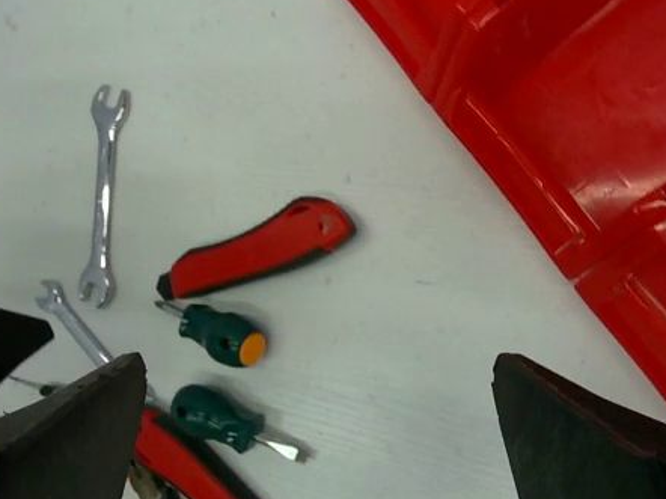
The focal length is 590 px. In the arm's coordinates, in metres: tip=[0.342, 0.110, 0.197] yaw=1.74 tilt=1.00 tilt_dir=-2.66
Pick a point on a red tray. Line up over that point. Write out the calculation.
Red tray: at (606, 55)
Spot straight below the gripper: (480, 346)
Error right in the picture ≈ 0.072 m
Error up in the picture ≈ 0.150 m
Picture right, in the arm's axes = (cos(yaw), sin(yaw)) = (cos(1.74), sin(1.74)) = (-0.168, 0.986)
Picture up, in the arm's axes = (-sin(yaw), cos(yaw)) = (-0.986, -0.168)
Move = error right × picture right + error up × picture up = 0.072 × (-0.168, 0.986) + 0.150 × (-0.986, -0.168) = (-0.160, 0.046) m
Goal = tip + move = (0.342, 0.110) + (-0.160, 0.046) = (0.182, 0.156) m
Distance to move = √((-0.160)² + 0.046²) = 0.166 m
Lined up already (within 0.02 m)? 0.166 ≥ 0.02, so no
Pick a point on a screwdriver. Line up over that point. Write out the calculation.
Screwdriver: at (231, 339)
Spot straight below the gripper: (480, 346)
Error right in the picture ≈ -0.145 m
Error up in the picture ≈ 0.006 m
Picture right, in the arm's axes = (cos(yaw), sin(yaw)) = (cos(1.74), sin(1.74)) = (-0.168, 0.986)
Picture up, in the arm's axes = (-sin(yaw), cos(yaw)) = (-0.986, -0.168)
Move = error right × picture right + error up × picture up = -0.145 × (-0.168, 0.986) + 0.006 × (-0.986, -0.168) = (0.018, -0.144) m
Goal = tip + move = (0.342, 0.110) + (0.018, -0.144) = (0.360, -0.034) m
Distance to move = √(0.018² + (-0.144)²) = 0.145 m
Lined up already (within 0.02 m)? 0.145 ≥ 0.02, so no
